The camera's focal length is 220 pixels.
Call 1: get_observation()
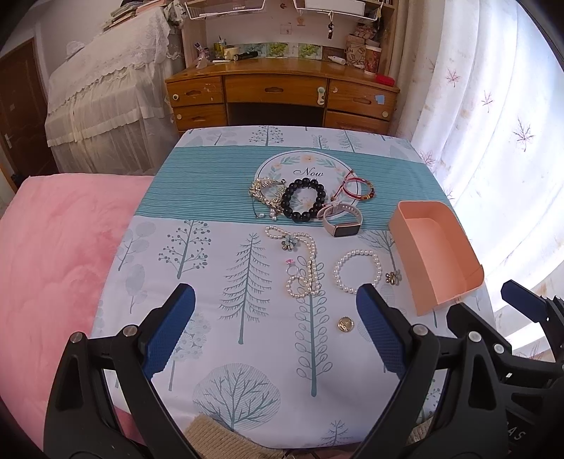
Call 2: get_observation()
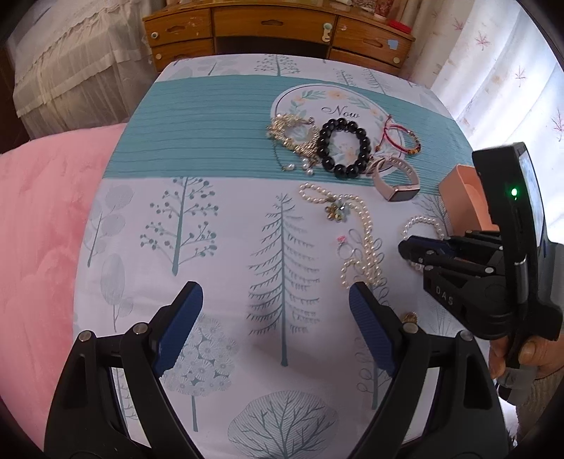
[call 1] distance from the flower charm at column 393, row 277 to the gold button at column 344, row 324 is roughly 10 cm
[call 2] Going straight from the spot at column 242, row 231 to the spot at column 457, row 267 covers 19 cm.
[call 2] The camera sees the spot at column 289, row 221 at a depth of 21 cm.
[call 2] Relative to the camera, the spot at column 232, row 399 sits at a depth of 14 cm.
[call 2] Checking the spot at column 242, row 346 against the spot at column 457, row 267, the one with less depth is the spot at column 457, row 267.
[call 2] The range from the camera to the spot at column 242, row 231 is 21 cm.
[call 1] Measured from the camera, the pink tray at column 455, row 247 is 29 cm away.
